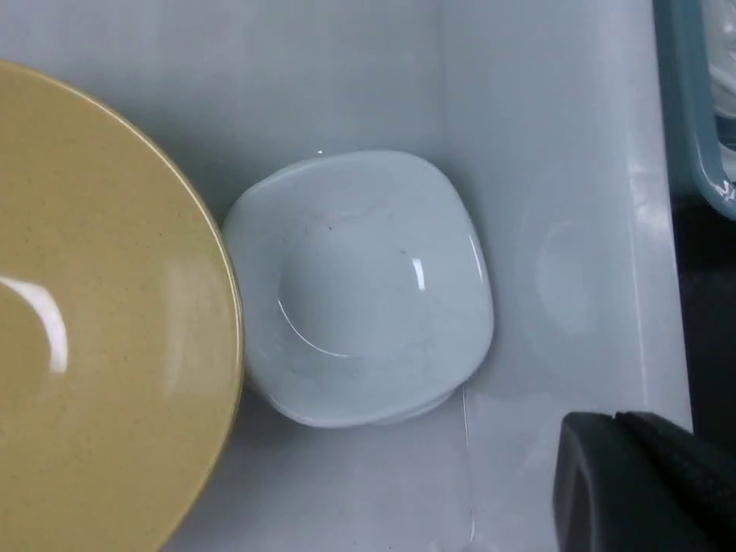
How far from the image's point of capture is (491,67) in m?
0.335

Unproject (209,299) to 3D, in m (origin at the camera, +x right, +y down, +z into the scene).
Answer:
(-0.063, 0.009, 0.272)

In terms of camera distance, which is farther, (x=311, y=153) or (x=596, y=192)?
(x=311, y=153)

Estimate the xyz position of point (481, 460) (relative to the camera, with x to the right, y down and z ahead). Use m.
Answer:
(0.059, 0.096, 0.360)

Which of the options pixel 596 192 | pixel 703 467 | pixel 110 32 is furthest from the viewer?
pixel 110 32

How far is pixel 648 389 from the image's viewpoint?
240 millimetres

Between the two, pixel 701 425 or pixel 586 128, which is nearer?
pixel 586 128

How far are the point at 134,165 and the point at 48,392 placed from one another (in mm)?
112

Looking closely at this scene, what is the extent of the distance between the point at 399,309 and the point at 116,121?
15.4cm

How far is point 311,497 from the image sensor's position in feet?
1.158

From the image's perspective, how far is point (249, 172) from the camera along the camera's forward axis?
14.63 inches

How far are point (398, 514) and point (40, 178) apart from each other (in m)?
0.236

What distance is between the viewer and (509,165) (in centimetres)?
32.1

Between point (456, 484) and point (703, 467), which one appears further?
point (456, 484)

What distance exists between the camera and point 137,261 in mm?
289

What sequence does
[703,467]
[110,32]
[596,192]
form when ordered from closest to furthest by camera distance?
[703,467] → [596,192] → [110,32]

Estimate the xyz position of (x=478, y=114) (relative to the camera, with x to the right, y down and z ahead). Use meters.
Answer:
(0.055, -0.081, 0.349)

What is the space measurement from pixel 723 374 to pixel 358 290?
203mm

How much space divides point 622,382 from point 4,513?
0.813 feet

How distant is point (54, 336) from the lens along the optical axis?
0.310 meters

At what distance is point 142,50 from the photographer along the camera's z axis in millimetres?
360

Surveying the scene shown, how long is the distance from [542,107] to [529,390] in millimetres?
124

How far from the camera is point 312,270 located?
335 mm
